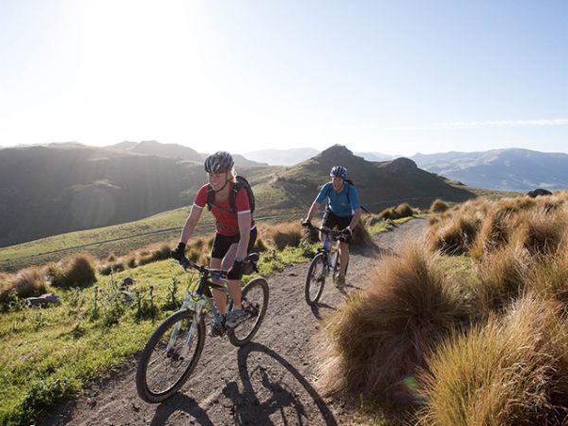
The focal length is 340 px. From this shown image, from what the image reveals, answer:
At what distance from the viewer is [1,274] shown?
49.5 feet

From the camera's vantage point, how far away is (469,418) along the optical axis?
2746 mm

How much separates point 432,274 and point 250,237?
2.96 metres

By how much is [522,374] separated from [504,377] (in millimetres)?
220

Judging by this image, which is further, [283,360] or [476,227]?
[476,227]

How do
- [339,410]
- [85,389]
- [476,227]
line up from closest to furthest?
[339,410] < [85,389] < [476,227]

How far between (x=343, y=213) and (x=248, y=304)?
3850 mm

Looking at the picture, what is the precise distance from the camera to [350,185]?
868cm

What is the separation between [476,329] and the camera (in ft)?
11.4

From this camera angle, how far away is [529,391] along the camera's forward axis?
2.93m

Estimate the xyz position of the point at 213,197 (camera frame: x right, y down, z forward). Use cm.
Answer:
(-117, -25, 556)

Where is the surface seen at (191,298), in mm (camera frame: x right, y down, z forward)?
(-1428, 1321, 5190)

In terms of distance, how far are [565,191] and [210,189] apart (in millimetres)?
26723

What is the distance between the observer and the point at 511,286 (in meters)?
5.14

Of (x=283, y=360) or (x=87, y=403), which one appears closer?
(x=87, y=403)

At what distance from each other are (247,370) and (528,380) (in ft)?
12.9

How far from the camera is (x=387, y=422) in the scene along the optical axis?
150 inches

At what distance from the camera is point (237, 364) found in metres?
5.72

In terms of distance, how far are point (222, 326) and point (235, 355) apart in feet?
2.50

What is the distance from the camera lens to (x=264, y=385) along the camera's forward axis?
5.13m

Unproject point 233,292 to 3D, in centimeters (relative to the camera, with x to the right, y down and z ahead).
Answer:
(-84, 133, 561)

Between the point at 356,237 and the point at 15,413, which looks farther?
the point at 356,237

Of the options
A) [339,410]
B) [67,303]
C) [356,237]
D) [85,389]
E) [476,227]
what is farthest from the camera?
[356,237]
